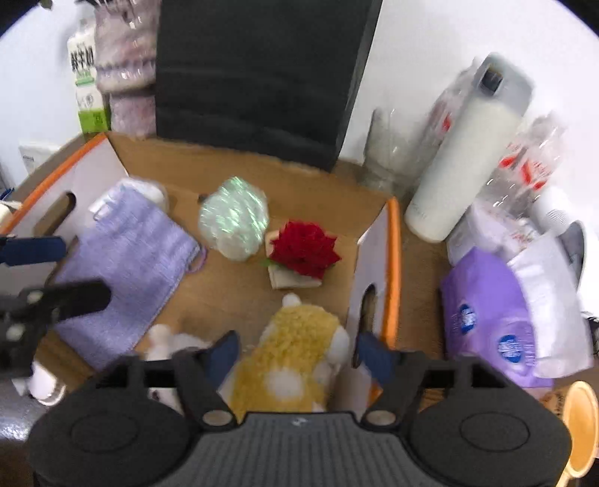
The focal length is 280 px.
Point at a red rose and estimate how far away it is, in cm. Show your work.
Location: (302, 247)
Opposite edges: (279, 235), (335, 262)
Apparent size = √((335 - 279)² + (262 - 235)²) = 62 px
Real size ≈ 5.3 cm
Distance = focal length × real size / apparent size = 280 × 5.3 / 62 = 23.9 cm
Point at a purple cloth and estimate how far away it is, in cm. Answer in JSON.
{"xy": [142, 254], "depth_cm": 21.1}
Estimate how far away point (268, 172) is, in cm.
24.7
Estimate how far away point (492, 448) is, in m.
0.038
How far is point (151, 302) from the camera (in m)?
0.203
